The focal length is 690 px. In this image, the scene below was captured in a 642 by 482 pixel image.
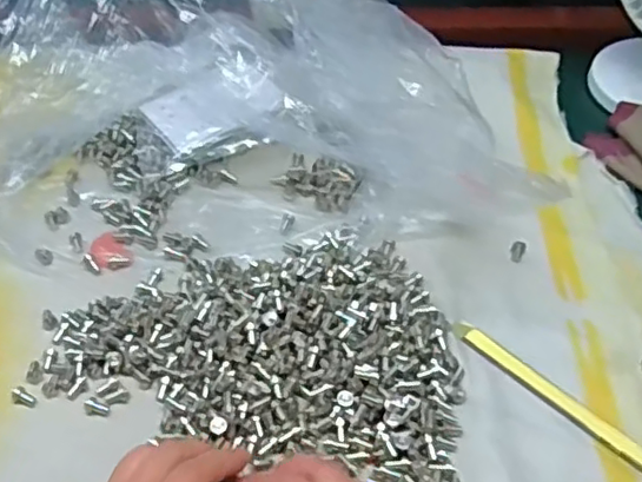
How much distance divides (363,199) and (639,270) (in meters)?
0.203

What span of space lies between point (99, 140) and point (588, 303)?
15.88 inches

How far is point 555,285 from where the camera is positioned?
514 mm

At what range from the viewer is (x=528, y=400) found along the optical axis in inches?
17.54

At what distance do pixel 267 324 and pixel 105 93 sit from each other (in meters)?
0.268

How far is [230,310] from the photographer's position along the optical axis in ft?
1.511

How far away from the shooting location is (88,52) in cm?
59.7

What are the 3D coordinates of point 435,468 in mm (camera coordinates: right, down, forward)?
(65, 132, 404)

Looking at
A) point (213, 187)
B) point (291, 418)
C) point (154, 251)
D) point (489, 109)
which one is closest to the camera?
point (291, 418)

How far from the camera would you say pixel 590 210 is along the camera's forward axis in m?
0.574

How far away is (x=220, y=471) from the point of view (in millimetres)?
353

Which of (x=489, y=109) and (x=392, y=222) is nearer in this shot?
(x=392, y=222)

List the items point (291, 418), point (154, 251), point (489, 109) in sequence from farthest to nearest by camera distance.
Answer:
point (489, 109)
point (154, 251)
point (291, 418)

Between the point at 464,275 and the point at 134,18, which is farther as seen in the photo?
the point at 134,18

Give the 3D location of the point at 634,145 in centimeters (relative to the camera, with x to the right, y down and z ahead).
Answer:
(25.5, -7.7, 62.0)

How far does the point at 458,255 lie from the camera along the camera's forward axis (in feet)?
1.737

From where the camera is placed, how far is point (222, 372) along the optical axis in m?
0.433

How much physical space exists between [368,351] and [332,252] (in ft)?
0.310

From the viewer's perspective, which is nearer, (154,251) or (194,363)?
(194,363)

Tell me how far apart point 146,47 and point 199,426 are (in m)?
0.352

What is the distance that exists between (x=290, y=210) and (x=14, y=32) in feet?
0.910

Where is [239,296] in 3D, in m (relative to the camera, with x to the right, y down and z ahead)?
(-0.056, 0.038, 0.470)

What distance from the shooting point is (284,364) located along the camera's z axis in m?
0.436
